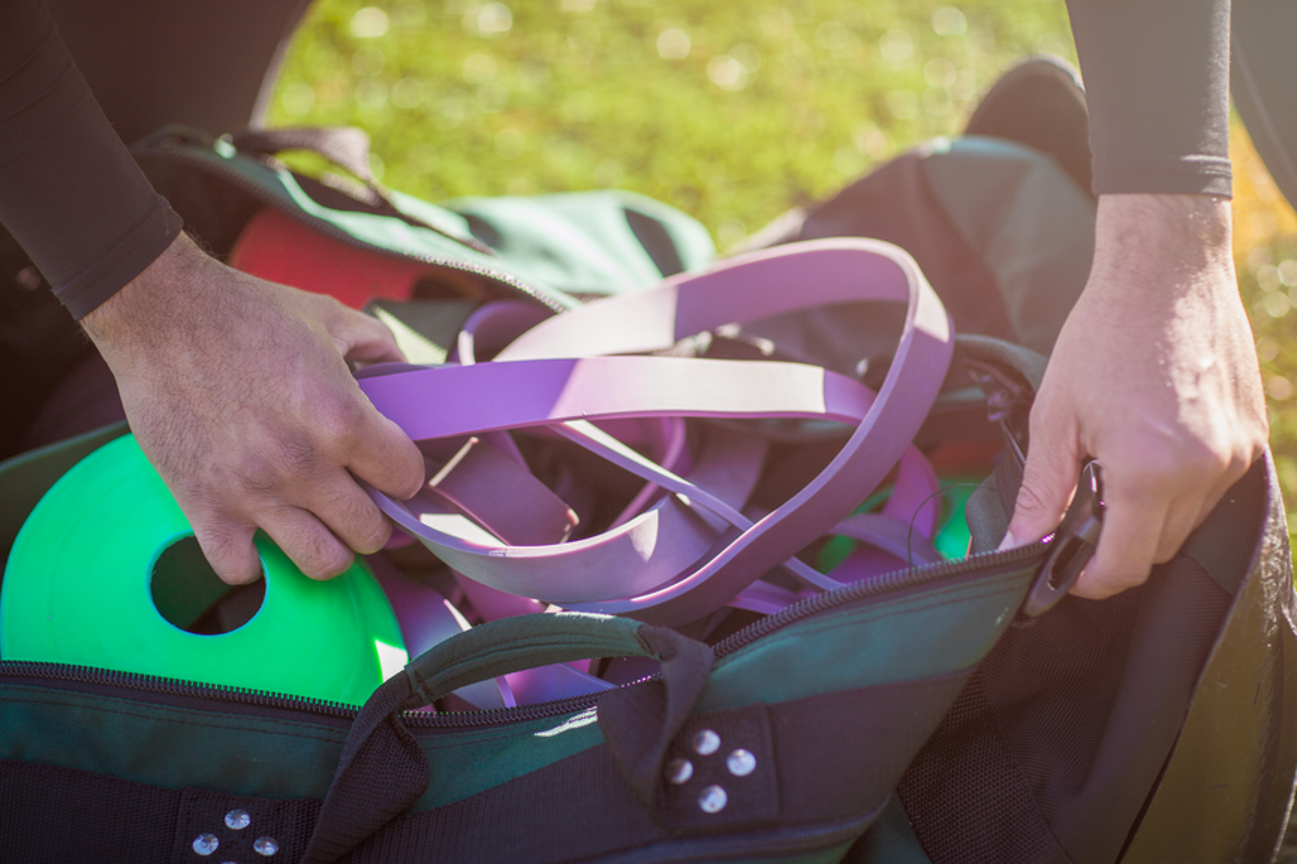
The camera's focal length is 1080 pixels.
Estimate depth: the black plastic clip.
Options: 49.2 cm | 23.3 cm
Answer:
49.2 cm
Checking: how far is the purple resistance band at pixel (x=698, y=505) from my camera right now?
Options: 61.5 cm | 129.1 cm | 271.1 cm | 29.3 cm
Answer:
61.5 cm
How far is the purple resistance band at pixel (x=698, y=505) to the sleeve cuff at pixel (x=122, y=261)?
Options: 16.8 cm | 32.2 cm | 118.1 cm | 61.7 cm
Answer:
32.2 cm
